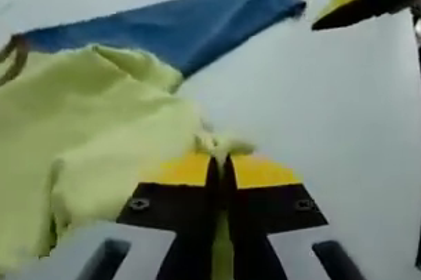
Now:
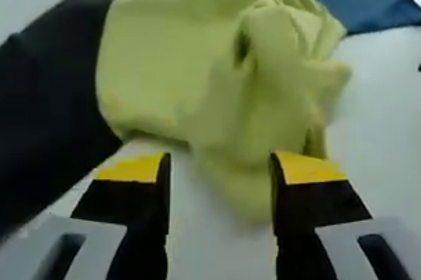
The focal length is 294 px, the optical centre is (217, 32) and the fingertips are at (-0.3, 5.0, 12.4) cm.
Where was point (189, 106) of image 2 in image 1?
[32, 239]
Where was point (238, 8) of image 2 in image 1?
[53, 98]
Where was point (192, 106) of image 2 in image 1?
[34, 238]
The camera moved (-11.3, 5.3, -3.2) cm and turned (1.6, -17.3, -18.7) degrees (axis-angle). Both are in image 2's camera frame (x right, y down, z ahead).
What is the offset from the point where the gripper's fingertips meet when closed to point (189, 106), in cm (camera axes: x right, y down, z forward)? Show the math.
Match in image 1: (32, 239)
Lens distortion: too large to triangulate
Depth by eye ≈ 20.0 cm
Right of the camera ≈ -1.9 cm
Down from the camera ≈ 5.2 cm
Offset = (right, down, depth) - fingertips = (-1.9, 5.2, 20.0) - (-0.3, 5.0, 12.4) = (-1.6, 0.2, 7.6) cm
Between the fingers? no
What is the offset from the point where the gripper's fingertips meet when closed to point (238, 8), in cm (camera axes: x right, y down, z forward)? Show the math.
Match in image 1: (53, 98)
Lens distortion: too large to triangulate
Depth by eye ≈ 30.2 cm
Right of the camera = (x - centre x) × depth / focal length = (238 - 217) × 30.2 / 294 = 2.2 cm
Down from the camera = (y - centre y) × depth / focal length = (8 - 32) × 30.2 / 294 = -2.5 cm
Offset = (right, down, depth) - fingertips = (2.2, -2.5, 30.2) - (-0.3, 5.0, 12.4) = (2.5, -7.5, 17.8) cm
Between the fingers? no
